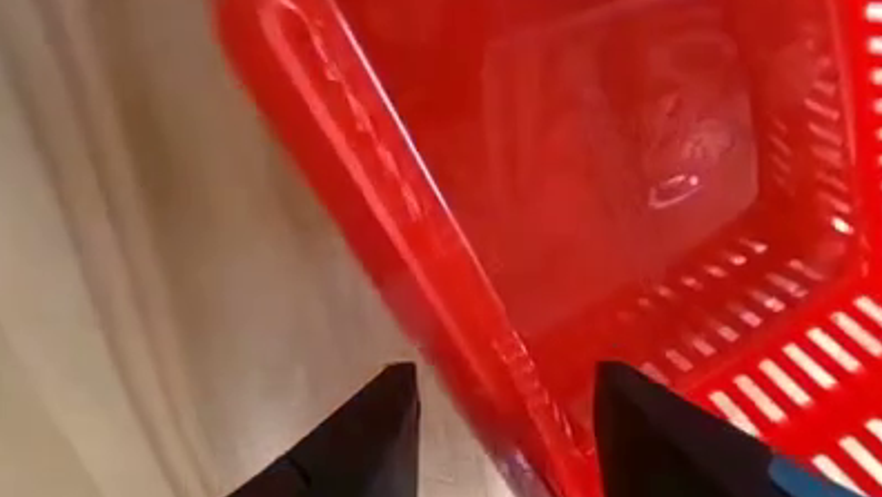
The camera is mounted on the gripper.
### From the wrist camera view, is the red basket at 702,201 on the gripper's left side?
Nope

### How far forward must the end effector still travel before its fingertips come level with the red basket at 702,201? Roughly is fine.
About 0.05 m

